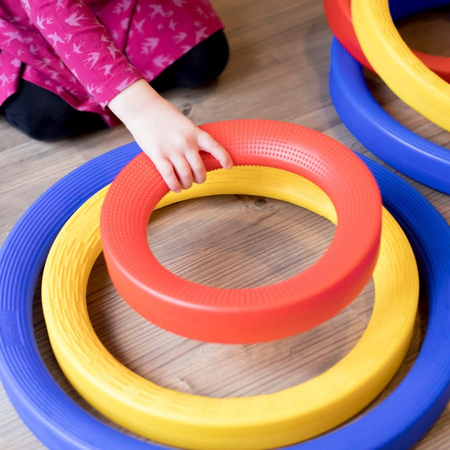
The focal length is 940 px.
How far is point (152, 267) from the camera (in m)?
0.900
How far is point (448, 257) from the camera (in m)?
1.013
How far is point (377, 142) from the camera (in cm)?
115.9
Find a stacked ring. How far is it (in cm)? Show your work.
Pixel: (250, 302)
Opposite edges: (110, 274), (380, 208)
Size in the image = sqrt((380 - 110)**2 + (274 - 208)**2) = 278 px
Actual size ~ 26.5 cm
Distance from the camera = focal length * actual size / size in the image = 940 * 26.5 / 278 = 89.6 cm
